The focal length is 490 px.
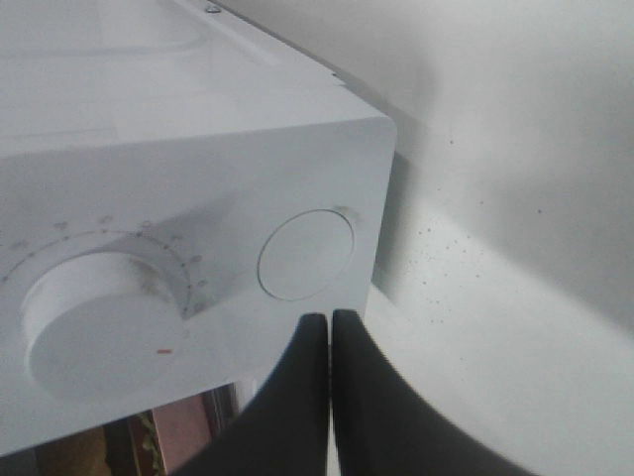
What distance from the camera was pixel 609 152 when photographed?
0.112m

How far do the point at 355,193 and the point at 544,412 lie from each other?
8.1cm

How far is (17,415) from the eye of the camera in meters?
0.139

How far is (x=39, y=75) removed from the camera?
0.147 metres

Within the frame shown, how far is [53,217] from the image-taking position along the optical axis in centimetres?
11.6

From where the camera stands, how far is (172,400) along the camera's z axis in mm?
164

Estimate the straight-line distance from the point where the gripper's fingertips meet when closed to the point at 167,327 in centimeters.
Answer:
3.9

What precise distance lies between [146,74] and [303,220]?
0.069m

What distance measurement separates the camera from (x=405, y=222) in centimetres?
18.2

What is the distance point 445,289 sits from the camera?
167mm

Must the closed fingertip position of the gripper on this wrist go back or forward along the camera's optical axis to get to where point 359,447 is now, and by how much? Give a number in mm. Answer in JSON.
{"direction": "back", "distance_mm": 42}

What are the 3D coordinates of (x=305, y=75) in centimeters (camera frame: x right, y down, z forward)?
(-0.4, -5.1, 17.7)

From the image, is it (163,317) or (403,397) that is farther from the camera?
(163,317)

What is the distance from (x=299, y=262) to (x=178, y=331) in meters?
0.045

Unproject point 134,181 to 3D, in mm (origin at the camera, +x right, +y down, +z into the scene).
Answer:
(-44, -9, 120)

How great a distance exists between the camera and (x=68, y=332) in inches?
4.57

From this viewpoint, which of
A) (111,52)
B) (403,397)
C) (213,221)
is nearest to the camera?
(403,397)

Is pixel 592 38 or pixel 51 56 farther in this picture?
pixel 51 56

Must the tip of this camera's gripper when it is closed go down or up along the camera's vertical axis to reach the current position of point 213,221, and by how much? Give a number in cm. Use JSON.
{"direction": "up", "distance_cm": 3.1}

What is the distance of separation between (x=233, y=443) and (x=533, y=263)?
0.321 feet

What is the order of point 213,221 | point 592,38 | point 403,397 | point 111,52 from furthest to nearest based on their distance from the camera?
point 111,52 > point 213,221 > point 592,38 > point 403,397

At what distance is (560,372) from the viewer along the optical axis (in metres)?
0.130

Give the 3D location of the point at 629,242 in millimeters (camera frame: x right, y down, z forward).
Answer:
(69, 5, 110)

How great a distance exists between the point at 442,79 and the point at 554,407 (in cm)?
9.9

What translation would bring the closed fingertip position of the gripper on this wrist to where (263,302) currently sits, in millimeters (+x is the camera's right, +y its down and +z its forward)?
(-18, -4, 40)
